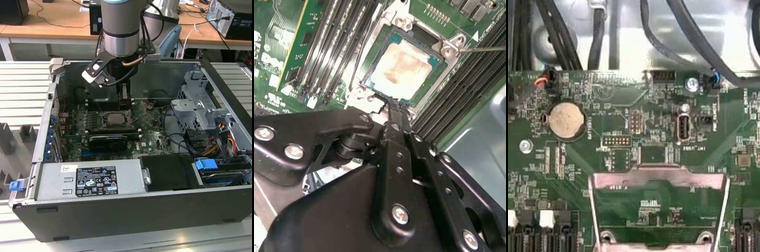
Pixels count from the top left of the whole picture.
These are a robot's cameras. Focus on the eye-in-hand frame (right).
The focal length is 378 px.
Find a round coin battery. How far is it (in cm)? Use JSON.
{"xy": [565, 118], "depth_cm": 20.9}
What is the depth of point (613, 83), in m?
0.216
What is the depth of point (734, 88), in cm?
21.5
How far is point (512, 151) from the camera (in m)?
0.214
